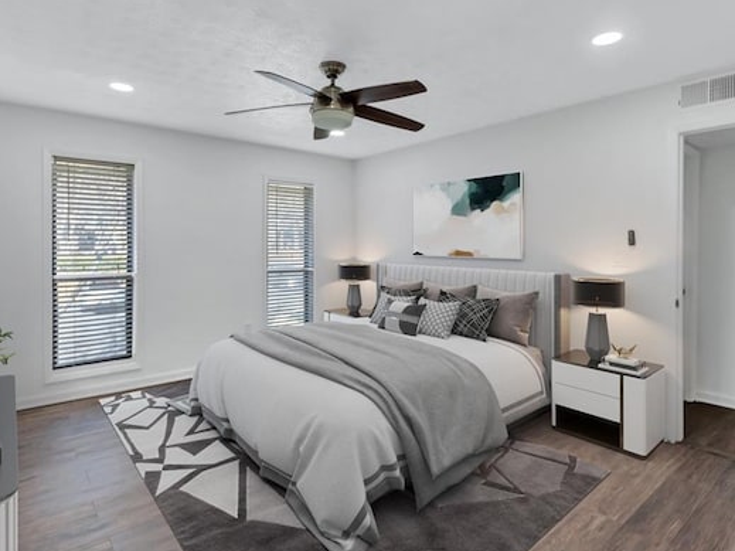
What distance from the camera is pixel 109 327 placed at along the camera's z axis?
4.47 meters

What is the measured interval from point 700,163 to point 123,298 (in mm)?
5604

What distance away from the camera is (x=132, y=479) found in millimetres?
2797

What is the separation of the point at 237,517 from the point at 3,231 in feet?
10.7

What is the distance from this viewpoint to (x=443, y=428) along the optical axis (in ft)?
8.64

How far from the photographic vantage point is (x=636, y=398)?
3.04 m

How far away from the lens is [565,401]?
3447 mm

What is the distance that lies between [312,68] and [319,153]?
2852 mm

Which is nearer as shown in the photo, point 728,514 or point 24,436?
point 728,514

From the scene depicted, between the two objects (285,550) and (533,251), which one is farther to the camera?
(533,251)

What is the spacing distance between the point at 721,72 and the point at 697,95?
18 cm

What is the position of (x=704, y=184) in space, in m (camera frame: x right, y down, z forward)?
(3.02, -0.81, 3.93)

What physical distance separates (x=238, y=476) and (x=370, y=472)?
1007mm

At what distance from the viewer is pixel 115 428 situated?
3554 mm

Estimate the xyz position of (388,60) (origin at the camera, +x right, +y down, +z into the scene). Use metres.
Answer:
(0.14, -1.41, 2.90)

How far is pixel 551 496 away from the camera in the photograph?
2555 mm

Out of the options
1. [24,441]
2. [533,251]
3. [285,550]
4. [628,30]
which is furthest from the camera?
[533,251]

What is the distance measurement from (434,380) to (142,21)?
264 cm

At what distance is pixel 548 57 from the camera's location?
2.88 metres

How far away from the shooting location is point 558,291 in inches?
152

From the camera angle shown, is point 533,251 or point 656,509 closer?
point 656,509

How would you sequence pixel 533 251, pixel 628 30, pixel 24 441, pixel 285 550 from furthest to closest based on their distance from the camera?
1. pixel 533 251
2. pixel 24 441
3. pixel 628 30
4. pixel 285 550

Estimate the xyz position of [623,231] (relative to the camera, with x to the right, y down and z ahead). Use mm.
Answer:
(2086, -358, 3584)
